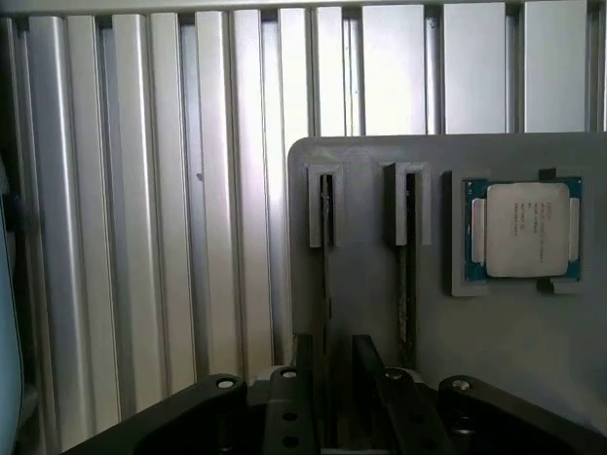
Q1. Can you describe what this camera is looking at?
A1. A dark gripper reaches in from the bottom over a flat grey plate lying on a ribbed metal surface. The plate has two narrow upright slotted holders, and on the right a square chip with a silver top and blue-green edges sits between raised brackets.

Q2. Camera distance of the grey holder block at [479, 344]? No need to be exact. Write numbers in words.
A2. nineteen centimetres

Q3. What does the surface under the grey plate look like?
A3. It is shiny silver metal with long parallel ridges and grooves.

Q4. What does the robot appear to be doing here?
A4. It seems to be handling computer parts at a grey holder, with its gripper positioned near the narrow slots.

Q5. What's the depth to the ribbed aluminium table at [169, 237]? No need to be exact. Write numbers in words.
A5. nineteen centimetres

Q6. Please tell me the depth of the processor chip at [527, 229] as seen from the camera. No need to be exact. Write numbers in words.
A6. seventeen centimetres

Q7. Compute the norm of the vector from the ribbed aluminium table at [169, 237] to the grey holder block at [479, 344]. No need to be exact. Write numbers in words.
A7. sixteen centimetres

